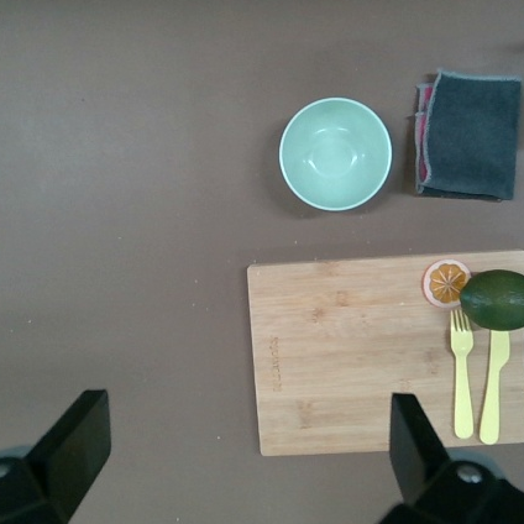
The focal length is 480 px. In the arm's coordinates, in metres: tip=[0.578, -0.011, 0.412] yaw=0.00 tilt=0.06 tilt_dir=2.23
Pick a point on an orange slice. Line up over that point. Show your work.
Orange slice: at (446, 282)
Spot straight below the gripper: (287, 257)
Gap right in the image ~ 0.185 m
Gap up in the image ~ -0.030 m
Image right, in the arm's axes = (cos(yaw), sin(yaw)) = (cos(0.00), sin(0.00)) = (1.000, 0.000)
Image up, in the arm's axes = (-sin(yaw), cos(yaw)) = (0.000, 1.000)
Move = gap right * image right + gap up * image up = 0.185 * (1.000, 0.000) + (-0.030) * (0.000, 1.000) = (0.185, -0.030) m
New position = tip + move = (0.578, -0.011) + (0.185, -0.030) = (0.763, -0.041) m
Distance to move = sqrt(0.185**2 + (-0.030)**2) = 0.187 m
Lined up already (within 0.02 m)? 0.187 >= 0.02, so no
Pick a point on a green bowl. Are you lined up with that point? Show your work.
Green bowl: at (335, 153)
Spot straight below the gripper: (287, 257)
Gap right in the image ~ 0.058 m
Gap up in the image ~ 0.121 m
Image right, in the arm's axes = (cos(yaw), sin(yaw)) = (cos(0.00), sin(0.00)) = (1.000, 0.000)
Image up, in the arm's axes = (-sin(yaw), cos(yaw)) = (0.000, 1.000)
Move = gap right * image right + gap up * image up = 0.058 * (1.000, 0.000) + 0.121 * (0.000, 1.000) = (0.058, 0.121) m
New position = tip + move = (0.578, -0.011) + (0.058, 0.121) = (0.636, 0.110) m
Distance to move = sqrt(0.058**2 + 0.121**2) = 0.134 m
Lined up (within 0.02 m)? 0.134 >= 0.02, so no
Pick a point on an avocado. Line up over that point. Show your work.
Avocado: at (502, 298)
Spot straight below the gripper: (287, 257)
Gap right in the image ~ 0.227 m
Gap up in the image ~ -0.038 m
Image right, in the arm's axes = (cos(yaw), sin(yaw)) = (cos(0.00), sin(0.00)) = (1.000, 0.000)
Image up, in the arm's axes = (-sin(yaw), cos(yaw)) = (0.000, 1.000)
Move = gap right * image right + gap up * image up = 0.227 * (1.000, 0.000) + (-0.038) * (0.000, 1.000) = (0.227, -0.038) m
New position = tip + move = (0.578, -0.011) + (0.227, -0.038) = (0.805, -0.049) m
Distance to move = sqrt(0.227**2 + (-0.038)**2) = 0.230 m
Lined up already (within 0.02 m)? 0.230 >= 0.02, so no
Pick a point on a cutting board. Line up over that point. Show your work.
Cutting board: at (370, 354)
Spot straight below the gripper: (287, 257)
Gap right in the image ~ 0.097 m
Gap up in the image ~ -0.116 m
Image right, in the arm's axes = (cos(yaw), sin(yaw)) = (cos(0.00), sin(0.00)) = (1.000, 0.000)
Image up, in the arm's axes = (-sin(yaw), cos(yaw)) = (0.000, 1.000)
Move = gap right * image right + gap up * image up = 0.097 * (1.000, 0.000) + (-0.116) * (0.000, 1.000) = (0.097, -0.116) m
New position = tip + move = (0.578, -0.011) + (0.097, -0.116) = (0.675, -0.127) m
Distance to move = sqrt(0.097**2 + (-0.116)**2) = 0.151 m
Lined up already (within 0.02 m)? 0.151 >= 0.02, so no
